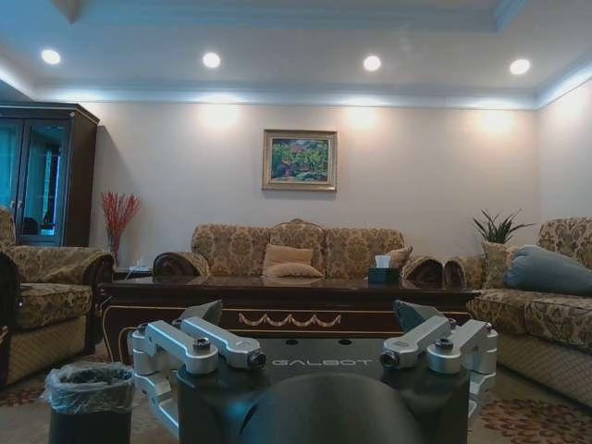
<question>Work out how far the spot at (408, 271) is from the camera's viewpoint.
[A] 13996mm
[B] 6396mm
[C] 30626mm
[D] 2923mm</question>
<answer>[D]</answer>
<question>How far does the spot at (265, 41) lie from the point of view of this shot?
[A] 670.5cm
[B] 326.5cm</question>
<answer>[B]</answer>
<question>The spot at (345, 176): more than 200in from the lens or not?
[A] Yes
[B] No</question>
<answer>[B]</answer>
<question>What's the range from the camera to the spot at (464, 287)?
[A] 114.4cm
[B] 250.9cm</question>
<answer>[B]</answer>
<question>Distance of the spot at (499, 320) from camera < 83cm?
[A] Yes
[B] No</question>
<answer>[B]</answer>
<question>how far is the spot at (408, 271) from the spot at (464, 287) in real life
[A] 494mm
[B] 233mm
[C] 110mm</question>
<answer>[A]</answer>
